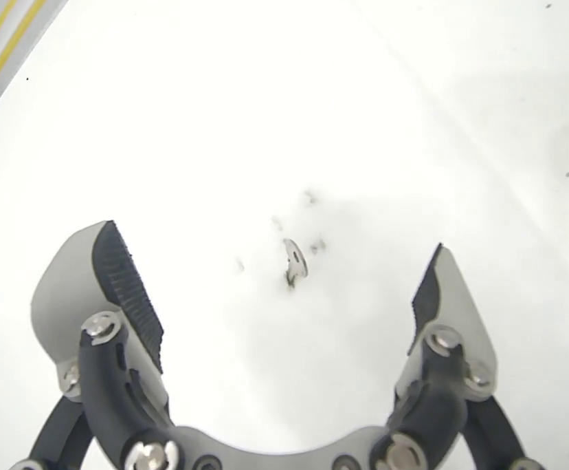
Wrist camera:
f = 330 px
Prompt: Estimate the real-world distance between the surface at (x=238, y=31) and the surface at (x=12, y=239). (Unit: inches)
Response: 11.1 inches

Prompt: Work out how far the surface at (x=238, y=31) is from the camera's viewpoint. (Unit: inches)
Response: 8.3 inches

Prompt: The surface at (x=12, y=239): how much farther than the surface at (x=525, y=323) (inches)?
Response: 7.0 inches

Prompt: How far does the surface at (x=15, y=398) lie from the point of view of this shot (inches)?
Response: 10.9 inches

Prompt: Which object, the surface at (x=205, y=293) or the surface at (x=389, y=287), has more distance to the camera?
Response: the surface at (x=205, y=293)

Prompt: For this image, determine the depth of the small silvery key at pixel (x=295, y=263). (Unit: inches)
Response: 6.8 inches

